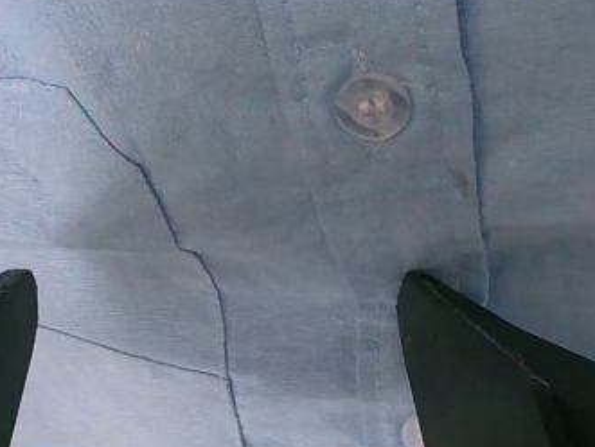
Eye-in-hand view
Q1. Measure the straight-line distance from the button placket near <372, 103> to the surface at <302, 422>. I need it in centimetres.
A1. about 9.0 cm

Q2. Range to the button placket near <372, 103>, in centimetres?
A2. about 13.1 cm

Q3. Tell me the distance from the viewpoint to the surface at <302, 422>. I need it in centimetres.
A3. about 18.2 cm

